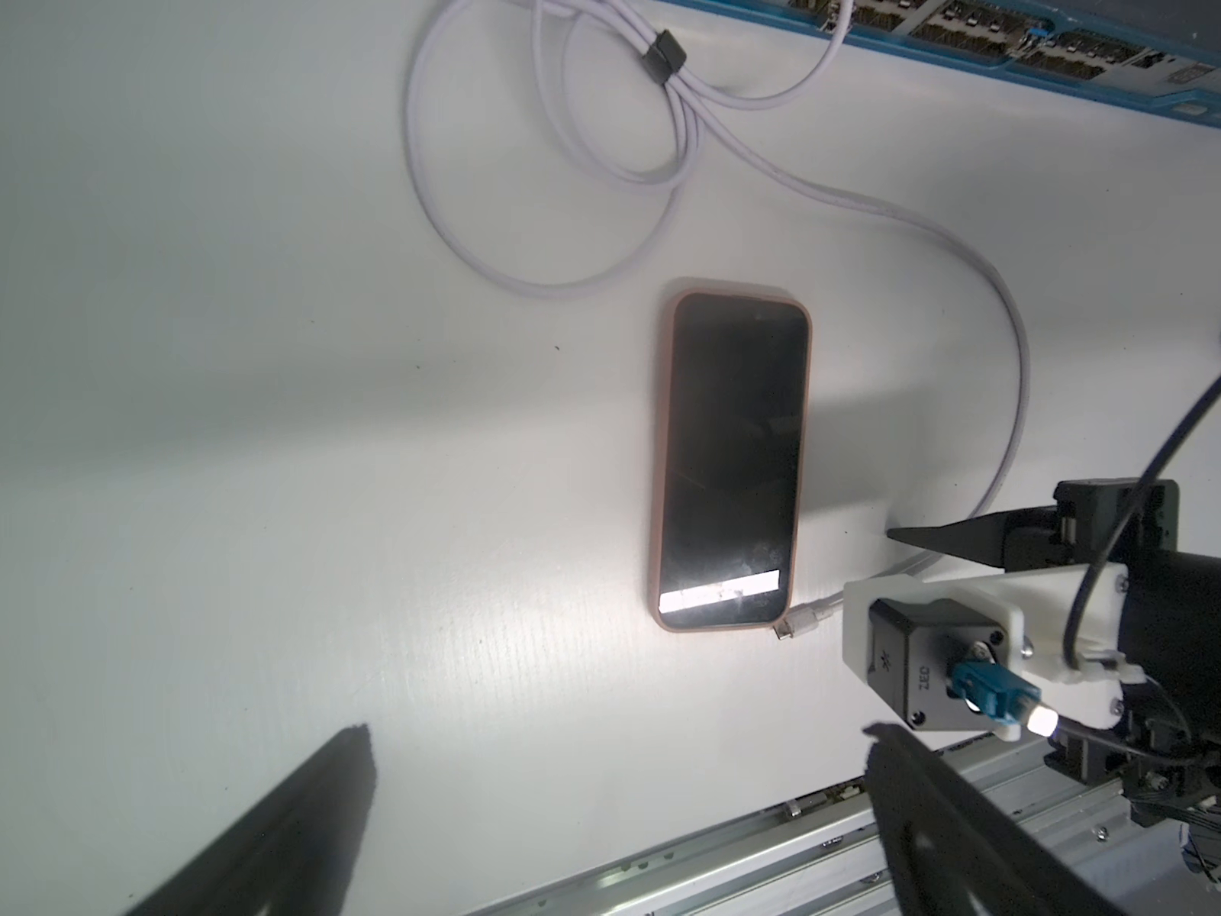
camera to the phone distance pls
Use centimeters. The camera is separated from the phone by 24.2 centimeters.
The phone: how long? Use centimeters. The longest visible dimension of the phone is 15.0 centimeters.
